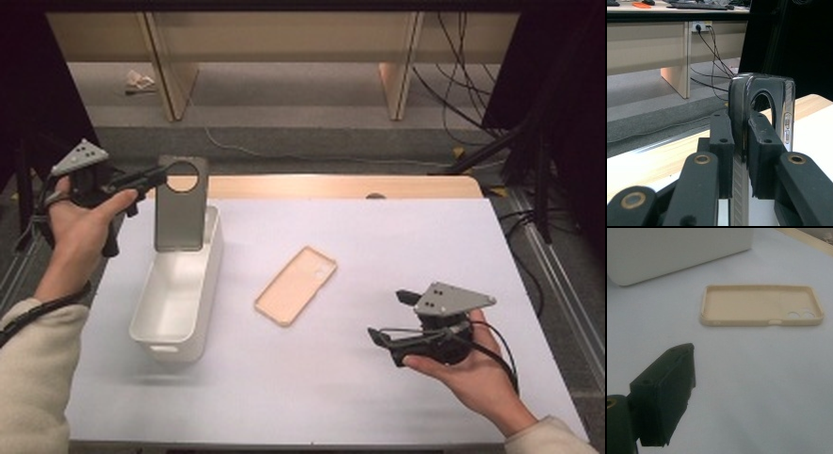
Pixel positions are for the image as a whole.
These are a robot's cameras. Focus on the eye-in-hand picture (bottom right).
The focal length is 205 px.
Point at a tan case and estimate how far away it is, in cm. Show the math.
Position in the image: (761, 304)
Edge pixels: (701, 305), (820, 305)
Size in pixels = 820 - 701 = 119 px
Actual size: about 17.0 cm
Depth = focal length * actual size / size in pixels = 205 * 17.0 / 119 = 29.3 cm
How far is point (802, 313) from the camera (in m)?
0.292
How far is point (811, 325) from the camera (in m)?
0.277
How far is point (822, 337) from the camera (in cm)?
26.3
